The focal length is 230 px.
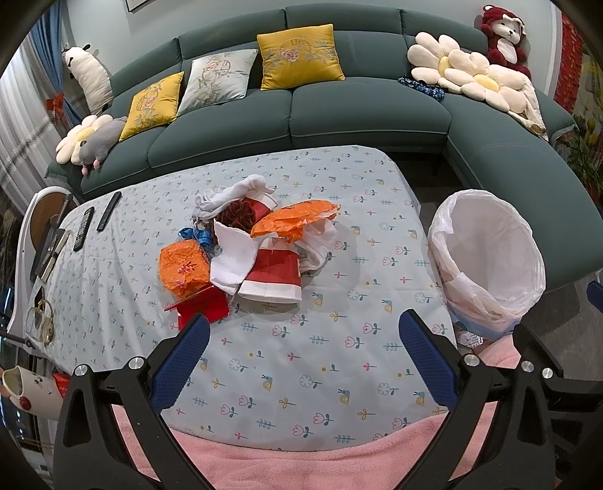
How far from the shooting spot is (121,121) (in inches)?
40.06

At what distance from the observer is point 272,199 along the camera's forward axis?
40.4 centimetres

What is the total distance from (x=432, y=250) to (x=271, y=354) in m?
0.290

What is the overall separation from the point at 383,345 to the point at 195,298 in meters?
0.263

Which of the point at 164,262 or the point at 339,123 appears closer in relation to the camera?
the point at 164,262

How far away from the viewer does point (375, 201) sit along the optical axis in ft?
1.350

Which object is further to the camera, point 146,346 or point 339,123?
point 339,123

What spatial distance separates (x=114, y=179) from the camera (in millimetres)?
925

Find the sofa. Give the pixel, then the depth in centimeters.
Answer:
(339, 109), 79.9 centimeters

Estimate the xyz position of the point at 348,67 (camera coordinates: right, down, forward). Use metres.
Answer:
(0.254, -0.993, 1.001)

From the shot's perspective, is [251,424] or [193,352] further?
[251,424]

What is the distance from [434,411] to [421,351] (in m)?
0.232

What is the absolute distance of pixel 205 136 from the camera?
0.859 meters

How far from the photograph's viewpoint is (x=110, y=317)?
33.1 centimetres

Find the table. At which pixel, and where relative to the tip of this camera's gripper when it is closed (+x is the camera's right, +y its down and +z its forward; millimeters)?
[339,369], offset (47, 122, 129)

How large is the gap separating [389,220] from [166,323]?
1.364ft

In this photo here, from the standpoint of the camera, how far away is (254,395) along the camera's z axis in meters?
0.250

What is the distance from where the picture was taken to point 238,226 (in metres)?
0.354

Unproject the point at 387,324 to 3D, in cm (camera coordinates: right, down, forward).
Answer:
(11.5, 10.7, 28.5)
